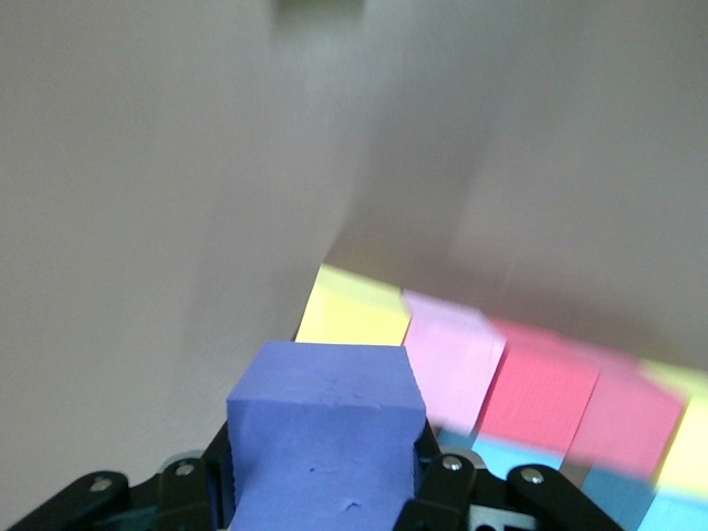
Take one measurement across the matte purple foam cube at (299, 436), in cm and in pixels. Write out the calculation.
Actual size ~ 5.7 cm
Opposite edges: (228, 436), (419, 436)
Size in the image = 419 - 228 = 191 px
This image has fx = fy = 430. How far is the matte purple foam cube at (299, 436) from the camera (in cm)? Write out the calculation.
Depth = focal length * actual size / size in the image = 430 * 5.7 / 191 = 12.8 cm
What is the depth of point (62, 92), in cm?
28.3
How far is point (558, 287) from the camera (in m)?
0.314
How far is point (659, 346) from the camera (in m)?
0.326
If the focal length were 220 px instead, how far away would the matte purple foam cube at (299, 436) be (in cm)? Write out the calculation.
Depth = focal length * actual size / size in the image = 220 * 5.7 / 191 = 6.6 cm
